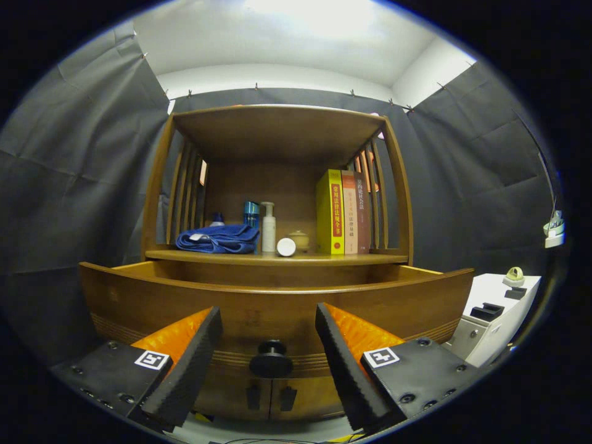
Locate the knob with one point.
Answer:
[271, 360]

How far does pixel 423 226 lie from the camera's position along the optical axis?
1076 mm

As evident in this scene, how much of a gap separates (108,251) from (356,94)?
75.25 inches

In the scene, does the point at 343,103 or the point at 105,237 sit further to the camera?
the point at 343,103

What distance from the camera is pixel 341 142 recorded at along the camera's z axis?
0.59 meters

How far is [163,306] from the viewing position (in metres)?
0.15

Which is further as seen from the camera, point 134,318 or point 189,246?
point 189,246

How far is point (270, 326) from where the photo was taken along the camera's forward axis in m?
0.16

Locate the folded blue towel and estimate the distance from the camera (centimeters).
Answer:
(218, 239), 43.2 centimeters

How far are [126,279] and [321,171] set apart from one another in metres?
0.73

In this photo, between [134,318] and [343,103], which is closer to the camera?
[134,318]

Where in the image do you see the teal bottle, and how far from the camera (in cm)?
(252,214), 64.7 cm

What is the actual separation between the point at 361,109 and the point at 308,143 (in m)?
0.97

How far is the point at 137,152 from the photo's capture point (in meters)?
0.74

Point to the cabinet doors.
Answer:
(271, 398)

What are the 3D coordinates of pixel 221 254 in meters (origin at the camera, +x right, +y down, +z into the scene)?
(-0.158, 0.079, 0.402)

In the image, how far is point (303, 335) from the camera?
0.16 meters

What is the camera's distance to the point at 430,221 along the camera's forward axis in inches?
42.78

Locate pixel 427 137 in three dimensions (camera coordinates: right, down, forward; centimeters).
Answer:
(108.0, -77.9, 122.7)

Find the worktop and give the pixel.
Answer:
(276, 257)

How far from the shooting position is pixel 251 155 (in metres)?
0.67

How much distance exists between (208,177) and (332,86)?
1.31 meters

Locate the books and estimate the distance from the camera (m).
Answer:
(348, 213), 0.578 m
